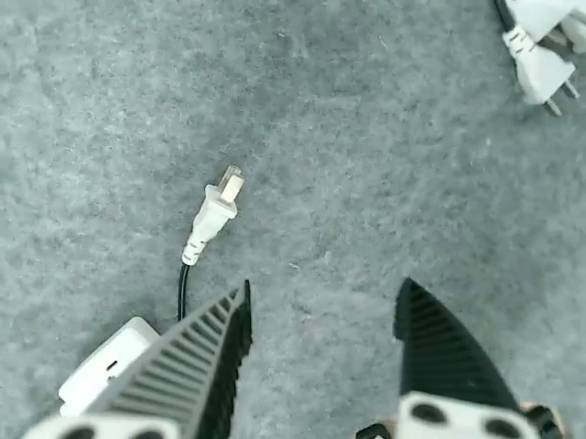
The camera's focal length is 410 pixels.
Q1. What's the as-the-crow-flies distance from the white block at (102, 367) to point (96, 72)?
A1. Approximately 14.1 cm.

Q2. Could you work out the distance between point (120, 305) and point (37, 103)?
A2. Approximately 10.6 cm.

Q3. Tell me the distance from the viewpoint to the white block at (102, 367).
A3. Approximately 20.1 cm.

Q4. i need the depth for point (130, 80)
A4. Approximately 19.9 cm.

